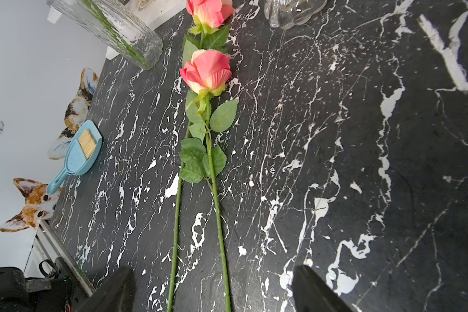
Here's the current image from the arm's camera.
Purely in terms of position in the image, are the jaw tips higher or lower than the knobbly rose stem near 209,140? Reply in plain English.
The jaw tips are lower in the image.
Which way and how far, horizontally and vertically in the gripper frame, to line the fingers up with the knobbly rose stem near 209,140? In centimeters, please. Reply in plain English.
Move the gripper 1.0 cm left and 4.0 cm down.
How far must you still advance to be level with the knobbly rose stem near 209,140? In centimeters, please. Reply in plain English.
23.0 cm forward.
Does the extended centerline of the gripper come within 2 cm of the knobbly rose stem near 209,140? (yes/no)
no
